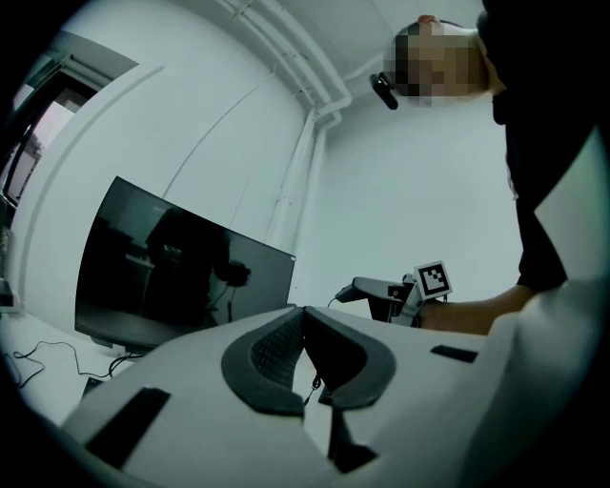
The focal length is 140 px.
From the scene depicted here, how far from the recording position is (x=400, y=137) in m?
0.963

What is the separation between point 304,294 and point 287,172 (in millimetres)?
843

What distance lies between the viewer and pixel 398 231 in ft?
2.587

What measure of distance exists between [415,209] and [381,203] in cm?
22.7

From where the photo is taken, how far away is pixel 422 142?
2.697ft

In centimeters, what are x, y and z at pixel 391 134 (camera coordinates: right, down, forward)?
(80.3, -99.2, 103.2)

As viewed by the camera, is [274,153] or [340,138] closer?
[274,153]

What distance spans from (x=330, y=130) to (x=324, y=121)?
0.458 metres

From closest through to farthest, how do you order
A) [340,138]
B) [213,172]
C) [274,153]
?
[213,172]
[274,153]
[340,138]

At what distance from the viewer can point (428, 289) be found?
7.83 inches

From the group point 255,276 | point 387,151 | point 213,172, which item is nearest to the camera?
point 255,276

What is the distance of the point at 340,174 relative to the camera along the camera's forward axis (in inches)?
48.72

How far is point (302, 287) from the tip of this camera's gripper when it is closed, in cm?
87.3

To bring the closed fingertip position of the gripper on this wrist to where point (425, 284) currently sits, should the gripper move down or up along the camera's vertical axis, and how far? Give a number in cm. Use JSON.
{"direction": "down", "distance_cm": 2.3}

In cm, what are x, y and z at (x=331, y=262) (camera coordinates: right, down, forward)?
(18.8, 15.0, 100.2)

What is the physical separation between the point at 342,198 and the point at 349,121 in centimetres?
125.4

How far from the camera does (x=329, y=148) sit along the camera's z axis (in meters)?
1.495

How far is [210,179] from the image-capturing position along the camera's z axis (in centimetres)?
53.5

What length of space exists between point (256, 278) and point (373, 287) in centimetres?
34.5

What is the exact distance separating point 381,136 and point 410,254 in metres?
1.147

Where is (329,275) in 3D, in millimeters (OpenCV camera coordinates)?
(171, 240, 976)

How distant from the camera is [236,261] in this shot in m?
0.398

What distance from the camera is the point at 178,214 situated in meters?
0.284

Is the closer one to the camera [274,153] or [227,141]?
[227,141]

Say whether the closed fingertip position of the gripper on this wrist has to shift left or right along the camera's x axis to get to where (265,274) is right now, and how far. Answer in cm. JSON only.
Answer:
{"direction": "left", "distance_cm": 14.0}

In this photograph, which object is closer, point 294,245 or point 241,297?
point 241,297

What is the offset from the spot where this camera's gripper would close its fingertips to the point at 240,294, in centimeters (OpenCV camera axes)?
(-20.0, 10.7, 28.5)
